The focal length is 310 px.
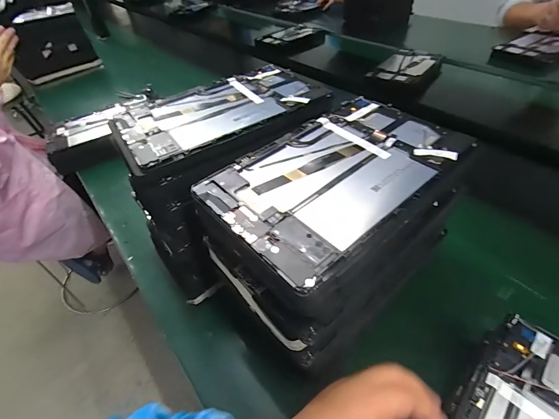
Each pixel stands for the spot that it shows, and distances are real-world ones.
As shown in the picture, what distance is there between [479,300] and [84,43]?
4.638ft

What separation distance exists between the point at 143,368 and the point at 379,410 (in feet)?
3.653

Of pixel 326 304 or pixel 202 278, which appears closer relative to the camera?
pixel 326 304

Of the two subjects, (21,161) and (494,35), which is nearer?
(21,161)

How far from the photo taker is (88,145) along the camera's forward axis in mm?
697

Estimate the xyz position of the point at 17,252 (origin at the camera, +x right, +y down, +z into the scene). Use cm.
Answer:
(-75.1, 12.4, 88.0)

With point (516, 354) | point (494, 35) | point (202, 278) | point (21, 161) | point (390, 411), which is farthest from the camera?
point (494, 35)

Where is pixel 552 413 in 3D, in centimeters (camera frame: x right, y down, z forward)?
(21.1, 15.8, 23.8)

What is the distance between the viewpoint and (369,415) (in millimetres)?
212

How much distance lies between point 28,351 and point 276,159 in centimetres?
144.6

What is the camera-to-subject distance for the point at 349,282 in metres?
0.226

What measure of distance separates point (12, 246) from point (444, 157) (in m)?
1.067

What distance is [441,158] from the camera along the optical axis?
27.9 cm

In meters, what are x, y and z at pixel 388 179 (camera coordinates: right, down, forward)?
(0.096, -0.026, 0.270)

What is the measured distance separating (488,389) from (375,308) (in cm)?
11.1

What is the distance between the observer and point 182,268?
1.285 feet

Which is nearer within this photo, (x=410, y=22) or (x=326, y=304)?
(x=326, y=304)

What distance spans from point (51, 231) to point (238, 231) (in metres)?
0.947

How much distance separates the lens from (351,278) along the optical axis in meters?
0.222

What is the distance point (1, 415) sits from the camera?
113.6cm

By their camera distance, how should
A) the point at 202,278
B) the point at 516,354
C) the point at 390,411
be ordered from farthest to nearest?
the point at 202,278, the point at 516,354, the point at 390,411

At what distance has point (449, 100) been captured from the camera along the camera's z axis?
1217mm

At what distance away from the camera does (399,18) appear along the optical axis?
1.281 m
